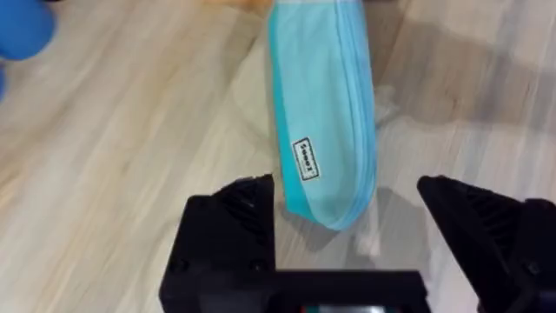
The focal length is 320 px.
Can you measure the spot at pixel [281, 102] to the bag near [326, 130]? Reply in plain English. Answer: I'd say 6.6 cm.
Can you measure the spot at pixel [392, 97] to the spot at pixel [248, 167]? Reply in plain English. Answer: I'd say 15.9 cm.
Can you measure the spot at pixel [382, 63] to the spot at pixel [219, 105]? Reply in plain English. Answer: I'd say 17.1 cm.
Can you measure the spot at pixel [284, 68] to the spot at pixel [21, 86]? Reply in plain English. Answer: I'd say 26.8 cm.
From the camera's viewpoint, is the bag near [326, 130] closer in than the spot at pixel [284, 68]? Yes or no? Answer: Yes.
